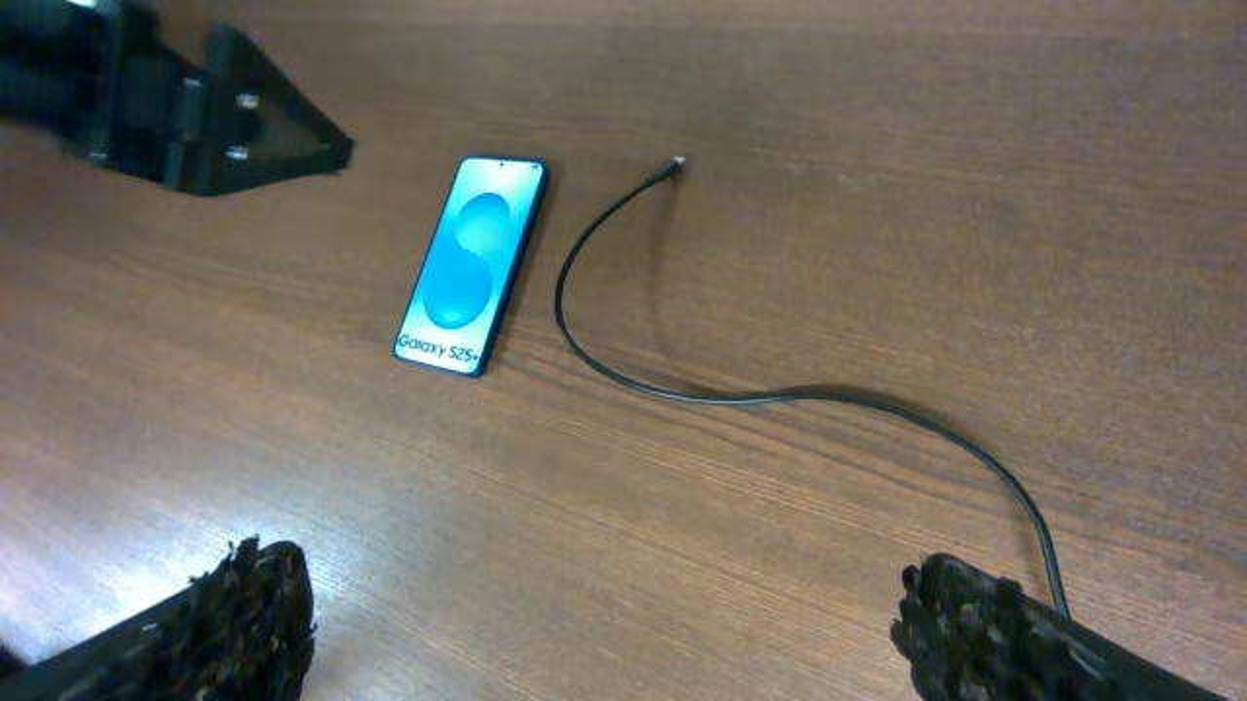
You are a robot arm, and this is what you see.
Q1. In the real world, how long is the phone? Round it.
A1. 16 centimeters

